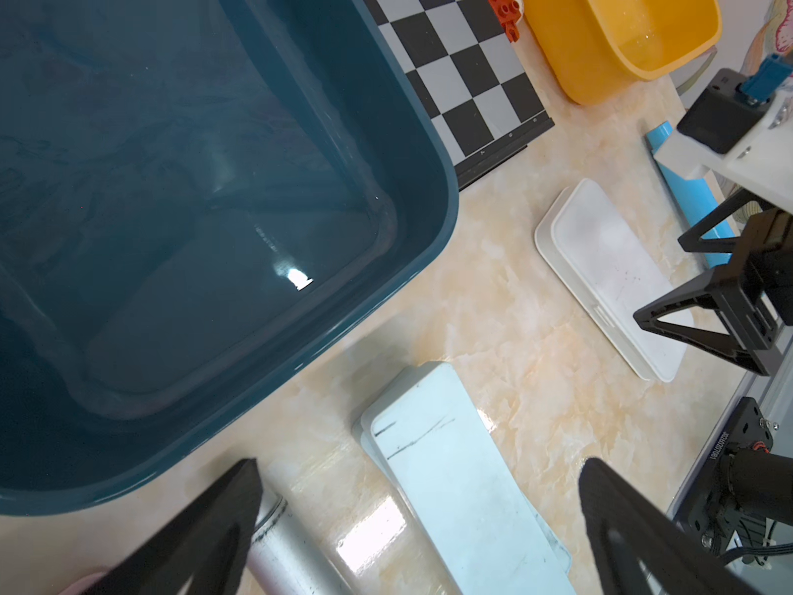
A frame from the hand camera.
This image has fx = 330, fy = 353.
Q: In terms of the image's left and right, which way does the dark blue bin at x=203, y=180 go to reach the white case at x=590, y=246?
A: right
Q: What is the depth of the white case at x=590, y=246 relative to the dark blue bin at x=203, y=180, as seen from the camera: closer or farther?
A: farther
